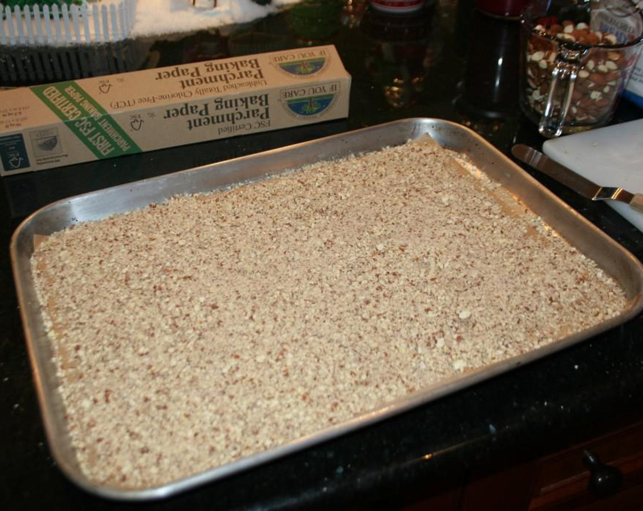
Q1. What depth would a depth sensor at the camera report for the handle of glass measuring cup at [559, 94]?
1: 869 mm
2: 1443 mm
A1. 1

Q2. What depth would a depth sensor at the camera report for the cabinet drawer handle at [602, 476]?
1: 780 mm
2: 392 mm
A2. 1

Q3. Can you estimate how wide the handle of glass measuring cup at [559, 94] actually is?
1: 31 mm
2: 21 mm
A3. 2

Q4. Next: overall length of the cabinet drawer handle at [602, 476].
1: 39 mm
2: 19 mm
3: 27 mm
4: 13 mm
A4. 1

